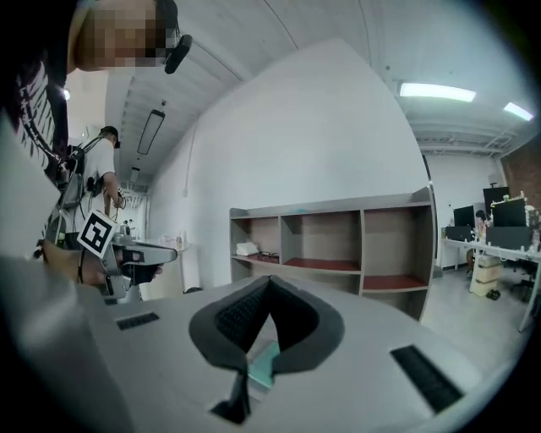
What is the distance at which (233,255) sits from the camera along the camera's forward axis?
670mm

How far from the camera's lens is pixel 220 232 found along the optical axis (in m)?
0.94

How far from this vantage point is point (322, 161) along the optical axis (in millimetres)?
563

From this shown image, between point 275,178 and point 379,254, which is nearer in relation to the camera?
point 379,254

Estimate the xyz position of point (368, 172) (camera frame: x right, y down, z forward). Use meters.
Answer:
(0.420, -0.179, 0.452)

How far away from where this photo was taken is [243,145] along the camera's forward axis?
0.86 metres

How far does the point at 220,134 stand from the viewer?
3.452 feet

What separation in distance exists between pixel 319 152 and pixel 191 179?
1348 mm

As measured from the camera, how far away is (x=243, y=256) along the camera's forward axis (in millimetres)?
649

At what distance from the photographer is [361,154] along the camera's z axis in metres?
0.47

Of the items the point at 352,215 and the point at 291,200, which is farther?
the point at 291,200

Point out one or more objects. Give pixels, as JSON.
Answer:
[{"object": "book", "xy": [264, 361]}]

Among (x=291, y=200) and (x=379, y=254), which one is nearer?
(x=379, y=254)

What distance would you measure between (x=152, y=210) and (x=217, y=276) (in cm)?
321.2

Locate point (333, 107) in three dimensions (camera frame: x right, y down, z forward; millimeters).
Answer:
(340, -577, 528)

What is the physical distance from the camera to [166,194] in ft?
6.08

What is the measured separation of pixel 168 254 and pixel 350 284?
64.3 cm

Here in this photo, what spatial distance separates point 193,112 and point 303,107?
176.5 cm
